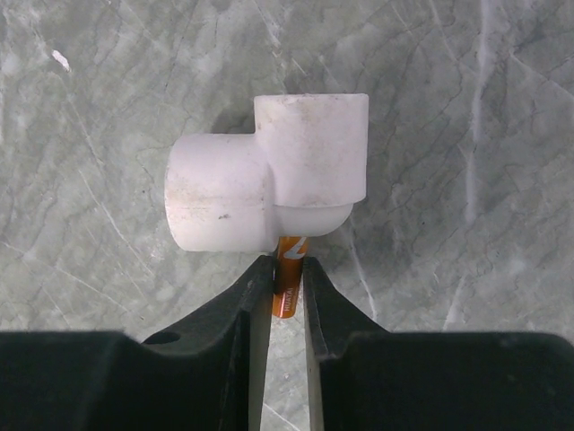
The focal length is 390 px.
the point at [152, 312] range from camera ... 17.0 cm
the point at [177, 136] depth from viewpoint ... 14.2 cm
closest between the point at [346, 314] and the point at [141, 152] ... The point at [346, 314]
the point at [259, 372] depth from viewpoint ... 10.7 cm
distance from camera to the point at [321, 38] ... 12.5 cm
the point at [409, 296] depth value ... 15.2 cm
spatial distance the point at [321, 38] to the point at [259, 372] ... 10.4 cm
3D dist the point at [141, 152] to the point at [409, 296] ... 11.6 cm
